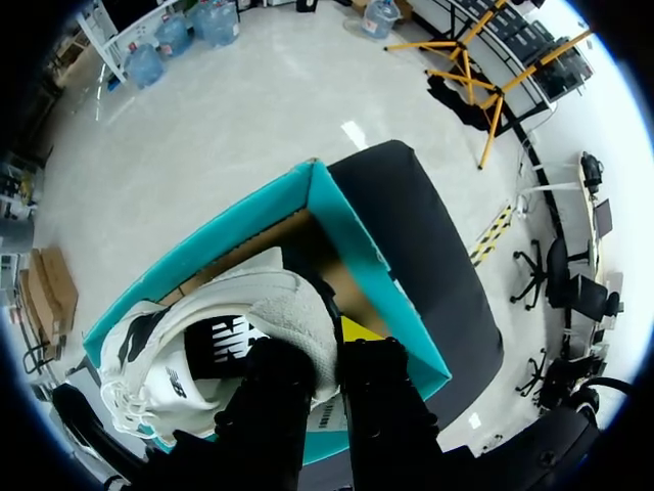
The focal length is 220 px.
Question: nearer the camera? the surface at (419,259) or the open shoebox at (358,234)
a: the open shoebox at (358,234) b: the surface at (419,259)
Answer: a

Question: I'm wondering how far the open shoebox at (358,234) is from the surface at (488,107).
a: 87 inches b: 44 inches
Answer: a

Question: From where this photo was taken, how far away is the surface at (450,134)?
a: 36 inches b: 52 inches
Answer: b

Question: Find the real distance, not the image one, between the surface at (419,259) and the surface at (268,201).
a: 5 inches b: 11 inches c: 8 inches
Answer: b

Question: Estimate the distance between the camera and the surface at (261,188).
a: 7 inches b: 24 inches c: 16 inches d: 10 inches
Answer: a

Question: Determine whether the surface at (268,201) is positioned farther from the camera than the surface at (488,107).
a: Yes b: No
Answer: b

